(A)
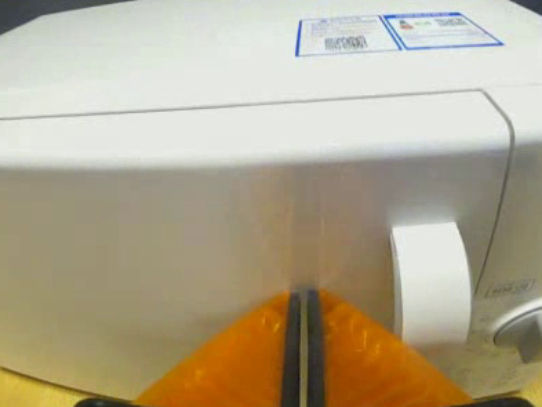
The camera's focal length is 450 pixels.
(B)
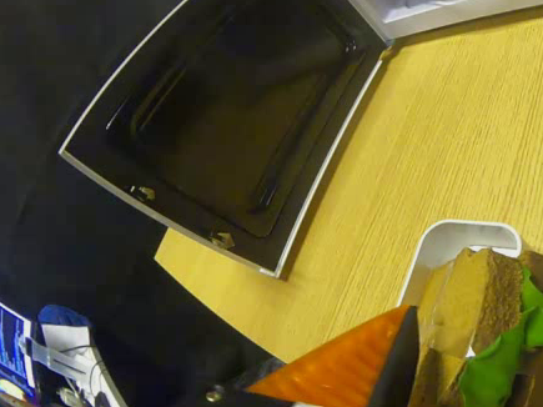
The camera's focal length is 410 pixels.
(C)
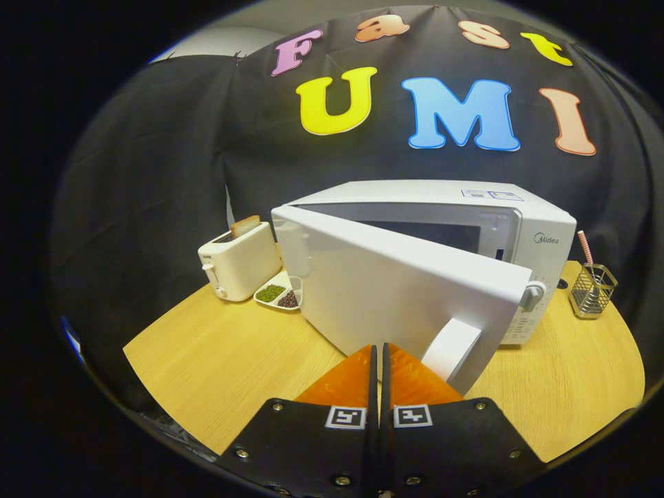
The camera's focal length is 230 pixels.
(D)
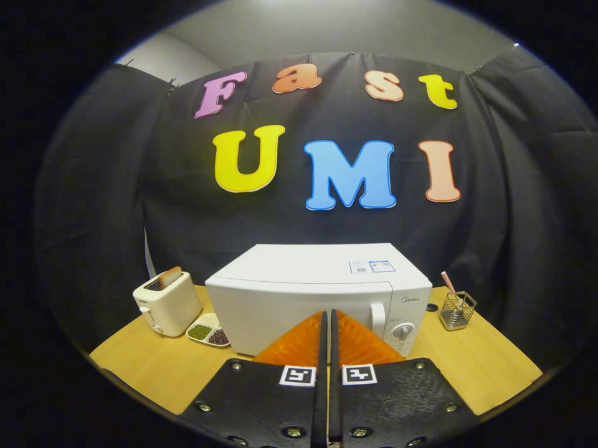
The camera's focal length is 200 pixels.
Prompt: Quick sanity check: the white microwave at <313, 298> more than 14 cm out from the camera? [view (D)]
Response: yes

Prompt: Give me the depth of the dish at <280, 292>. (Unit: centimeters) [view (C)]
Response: Somewhere near 52.1 cm.

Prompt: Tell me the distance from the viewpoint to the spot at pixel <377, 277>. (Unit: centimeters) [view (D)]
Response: That's 30.9 cm.

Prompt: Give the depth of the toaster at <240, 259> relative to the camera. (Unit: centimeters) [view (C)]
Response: Its depth is about 51.7 cm.

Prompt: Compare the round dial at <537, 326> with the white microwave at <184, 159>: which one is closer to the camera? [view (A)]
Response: The white microwave.

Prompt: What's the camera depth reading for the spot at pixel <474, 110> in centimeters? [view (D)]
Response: I'd estimate 53.2 cm.

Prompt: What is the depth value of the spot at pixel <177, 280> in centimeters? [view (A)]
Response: Somewhere near 15.4 cm.

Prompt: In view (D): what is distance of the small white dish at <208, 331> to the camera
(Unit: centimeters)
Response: I'd estimate 45.0 cm.

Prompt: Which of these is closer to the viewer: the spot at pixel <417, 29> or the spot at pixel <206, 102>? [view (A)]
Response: Going with the spot at pixel <206, 102>.

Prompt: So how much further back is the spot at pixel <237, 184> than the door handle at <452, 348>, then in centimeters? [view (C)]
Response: Roughly 84.9 cm farther from the camera.

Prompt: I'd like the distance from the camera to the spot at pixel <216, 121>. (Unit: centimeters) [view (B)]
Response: Estimated at 37.7 cm.

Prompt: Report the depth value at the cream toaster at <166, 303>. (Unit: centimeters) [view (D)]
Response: Maybe 41.2 cm.

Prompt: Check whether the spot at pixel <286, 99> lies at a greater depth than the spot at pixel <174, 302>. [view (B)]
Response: no

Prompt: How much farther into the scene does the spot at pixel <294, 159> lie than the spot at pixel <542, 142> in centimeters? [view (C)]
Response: 41.9 cm, approximately.

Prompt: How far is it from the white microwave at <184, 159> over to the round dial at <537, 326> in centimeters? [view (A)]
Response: approx 15.6 cm

